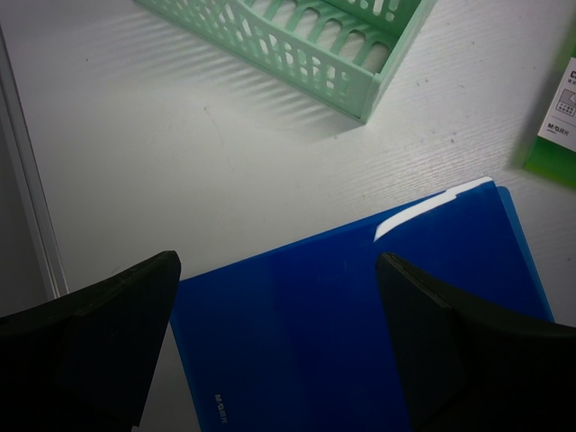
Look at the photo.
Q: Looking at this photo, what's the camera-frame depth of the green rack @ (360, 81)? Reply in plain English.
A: About 23.9cm.
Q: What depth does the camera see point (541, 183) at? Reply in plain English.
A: It's roughly 29.4cm from the lens.
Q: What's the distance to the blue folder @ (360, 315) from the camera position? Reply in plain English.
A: 30.4cm or so.
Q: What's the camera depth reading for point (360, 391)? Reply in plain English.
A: 30.0cm.
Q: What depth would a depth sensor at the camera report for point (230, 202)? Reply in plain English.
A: 32.2cm, roughly.
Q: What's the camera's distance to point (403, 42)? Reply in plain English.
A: The camera is 22.5cm from point (403, 42).
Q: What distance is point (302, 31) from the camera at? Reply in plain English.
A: Close to 32.0cm.
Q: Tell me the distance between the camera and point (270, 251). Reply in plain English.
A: That's 31.5cm.
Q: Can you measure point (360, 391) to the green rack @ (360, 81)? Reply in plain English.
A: My estimate is 24.9cm.
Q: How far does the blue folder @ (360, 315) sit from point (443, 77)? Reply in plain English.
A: That's roughly 22.0cm.
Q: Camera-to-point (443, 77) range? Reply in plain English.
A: About 30.7cm.
